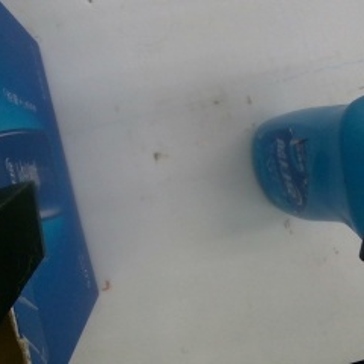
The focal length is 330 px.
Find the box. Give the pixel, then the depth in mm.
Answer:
[17,137], 200 mm

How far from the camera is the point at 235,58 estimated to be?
314 mm

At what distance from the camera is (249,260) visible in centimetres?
33.0

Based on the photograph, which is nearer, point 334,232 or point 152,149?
point 152,149

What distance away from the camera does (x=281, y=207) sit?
308 mm

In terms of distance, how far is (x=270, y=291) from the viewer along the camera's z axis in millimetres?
335

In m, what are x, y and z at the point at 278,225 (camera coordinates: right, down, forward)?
(0.095, 0.043, 0.330)

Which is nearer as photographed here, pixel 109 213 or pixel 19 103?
pixel 19 103

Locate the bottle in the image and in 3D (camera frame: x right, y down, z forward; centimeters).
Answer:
(325, 172), at (8.1, -0.6, 18.9)

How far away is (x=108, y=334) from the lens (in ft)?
1.065

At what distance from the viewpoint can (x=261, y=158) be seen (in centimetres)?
29.6

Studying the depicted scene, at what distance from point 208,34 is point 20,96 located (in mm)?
181

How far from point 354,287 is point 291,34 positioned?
0.853ft

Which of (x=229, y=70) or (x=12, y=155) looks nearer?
(x=12, y=155)

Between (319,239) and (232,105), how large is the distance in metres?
0.159

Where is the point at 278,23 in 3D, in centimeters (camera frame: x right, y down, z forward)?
(9.1, -15.0, 31.5)

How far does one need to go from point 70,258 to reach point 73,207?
56 millimetres

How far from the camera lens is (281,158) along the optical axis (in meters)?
0.251

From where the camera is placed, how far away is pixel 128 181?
31.4 centimetres
